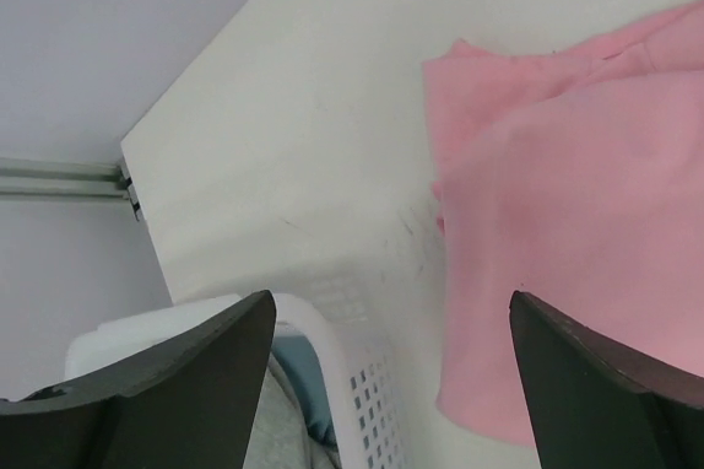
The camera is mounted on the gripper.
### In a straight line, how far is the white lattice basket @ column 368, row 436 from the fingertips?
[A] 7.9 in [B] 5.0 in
[B]

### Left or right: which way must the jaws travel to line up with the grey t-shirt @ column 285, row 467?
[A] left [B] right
[A]

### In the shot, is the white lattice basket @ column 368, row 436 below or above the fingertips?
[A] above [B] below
[B]

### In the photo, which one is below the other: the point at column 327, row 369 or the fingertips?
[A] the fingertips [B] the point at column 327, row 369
[B]

